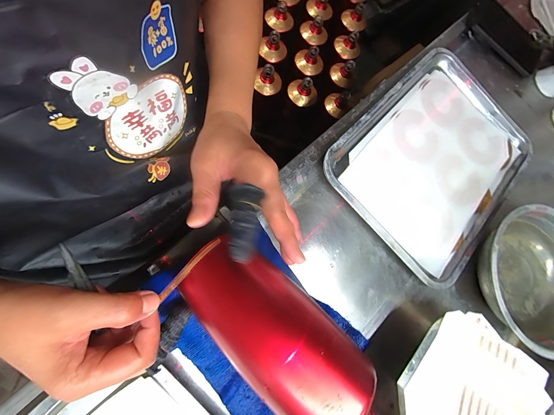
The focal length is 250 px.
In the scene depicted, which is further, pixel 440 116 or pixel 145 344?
pixel 440 116

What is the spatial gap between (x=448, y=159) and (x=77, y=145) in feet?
1.597

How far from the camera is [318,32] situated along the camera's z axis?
65.9 centimetres

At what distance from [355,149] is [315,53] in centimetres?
38.5

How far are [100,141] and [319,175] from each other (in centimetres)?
24.9

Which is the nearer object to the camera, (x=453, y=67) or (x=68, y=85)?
(x=68, y=85)

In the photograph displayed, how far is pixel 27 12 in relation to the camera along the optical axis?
0.119 meters

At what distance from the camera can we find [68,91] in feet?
0.526

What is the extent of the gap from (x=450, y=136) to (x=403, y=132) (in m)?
0.089

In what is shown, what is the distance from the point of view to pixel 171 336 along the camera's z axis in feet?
0.681

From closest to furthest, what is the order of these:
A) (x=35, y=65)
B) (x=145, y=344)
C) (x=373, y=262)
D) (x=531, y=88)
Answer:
(x=35, y=65), (x=145, y=344), (x=373, y=262), (x=531, y=88)

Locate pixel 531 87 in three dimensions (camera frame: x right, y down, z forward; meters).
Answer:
(0.532, -0.251, 0.517)

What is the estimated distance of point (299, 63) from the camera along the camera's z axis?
63.9 centimetres

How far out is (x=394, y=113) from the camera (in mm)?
395

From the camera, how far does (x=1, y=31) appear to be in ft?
0.387

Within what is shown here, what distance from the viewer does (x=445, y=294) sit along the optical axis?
0.363m

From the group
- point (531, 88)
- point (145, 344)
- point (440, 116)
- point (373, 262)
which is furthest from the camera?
point (531, 88)

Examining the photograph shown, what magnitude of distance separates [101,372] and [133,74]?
0.208 meters

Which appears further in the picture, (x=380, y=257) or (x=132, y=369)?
(x=380, y=257)

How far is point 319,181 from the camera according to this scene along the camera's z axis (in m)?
0.344

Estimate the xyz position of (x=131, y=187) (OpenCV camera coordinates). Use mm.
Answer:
(-132, -18, 224)

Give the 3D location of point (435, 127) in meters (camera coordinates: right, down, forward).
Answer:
(0.261, -0.132, 0.406)

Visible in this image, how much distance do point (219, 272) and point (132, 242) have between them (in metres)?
0.174
